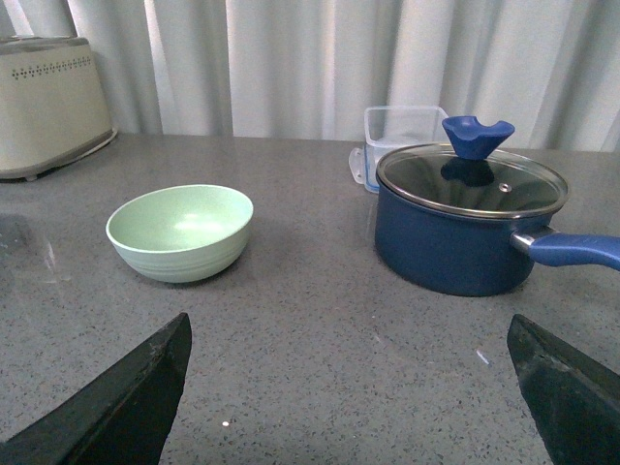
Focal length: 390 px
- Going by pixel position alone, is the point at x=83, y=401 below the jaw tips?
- Yes.
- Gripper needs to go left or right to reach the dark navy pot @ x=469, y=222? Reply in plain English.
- Compared with the jaws, the dark navy pot @ x=469, y=222 is off to the right.
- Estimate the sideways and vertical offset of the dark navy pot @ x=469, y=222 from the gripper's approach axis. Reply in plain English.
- In the end effector's frame, pointing the fingers straight at the dark navy pot @ x=469, y=222 calls for a shift of 11.8 cm to the right and 7.4 cm down.
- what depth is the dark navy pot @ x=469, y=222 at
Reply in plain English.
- The dark navy pot @ x=469, y=222 sits 30.6 cm from the camera.
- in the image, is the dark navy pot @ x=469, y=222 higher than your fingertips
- Yes.
